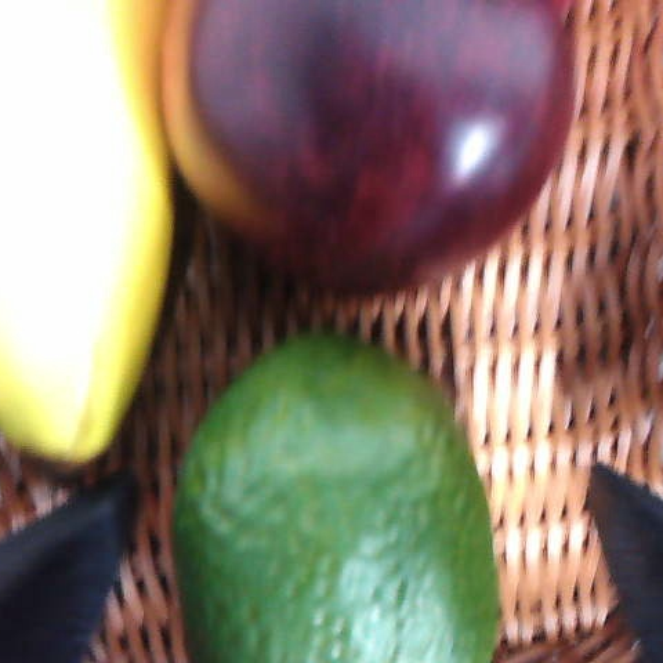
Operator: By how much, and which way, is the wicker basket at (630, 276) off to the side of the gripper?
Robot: Right: 6.0 cm.
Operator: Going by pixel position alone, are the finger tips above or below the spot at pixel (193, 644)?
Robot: Above.
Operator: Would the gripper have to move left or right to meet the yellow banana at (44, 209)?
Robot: Left.
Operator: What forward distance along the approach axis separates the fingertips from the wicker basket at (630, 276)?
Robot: ~3.5 cm.
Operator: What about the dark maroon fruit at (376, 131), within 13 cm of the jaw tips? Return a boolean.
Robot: True
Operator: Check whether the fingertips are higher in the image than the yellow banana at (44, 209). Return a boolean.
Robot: False.
